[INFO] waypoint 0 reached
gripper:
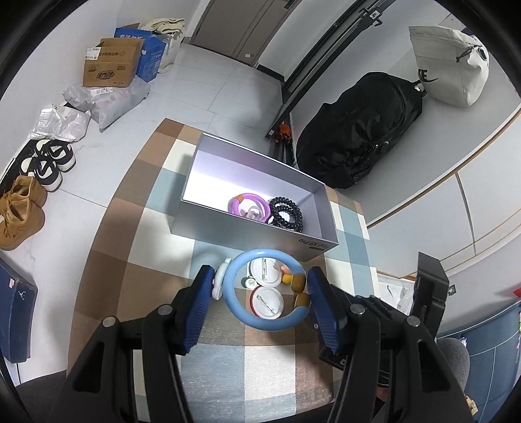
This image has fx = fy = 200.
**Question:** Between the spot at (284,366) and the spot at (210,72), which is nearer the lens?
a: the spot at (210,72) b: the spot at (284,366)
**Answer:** b

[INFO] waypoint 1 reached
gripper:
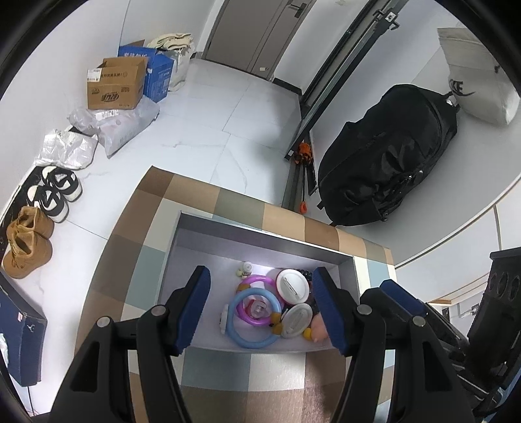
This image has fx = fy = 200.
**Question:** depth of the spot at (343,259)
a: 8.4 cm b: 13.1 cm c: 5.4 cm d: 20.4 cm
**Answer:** d

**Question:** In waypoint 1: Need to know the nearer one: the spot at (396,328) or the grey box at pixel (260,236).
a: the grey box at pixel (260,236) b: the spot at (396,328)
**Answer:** b

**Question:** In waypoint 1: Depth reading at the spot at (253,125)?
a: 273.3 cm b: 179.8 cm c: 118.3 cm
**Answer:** c

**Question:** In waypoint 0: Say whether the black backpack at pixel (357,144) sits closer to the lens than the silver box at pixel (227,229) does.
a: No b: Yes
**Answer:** a

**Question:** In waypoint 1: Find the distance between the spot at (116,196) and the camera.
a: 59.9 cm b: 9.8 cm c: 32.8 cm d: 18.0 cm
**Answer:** a

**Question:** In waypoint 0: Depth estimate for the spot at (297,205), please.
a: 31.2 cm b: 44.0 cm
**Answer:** a

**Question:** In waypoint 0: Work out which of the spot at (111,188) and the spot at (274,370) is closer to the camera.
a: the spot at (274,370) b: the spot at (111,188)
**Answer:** a

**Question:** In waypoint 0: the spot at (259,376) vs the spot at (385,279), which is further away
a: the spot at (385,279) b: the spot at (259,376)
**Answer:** a

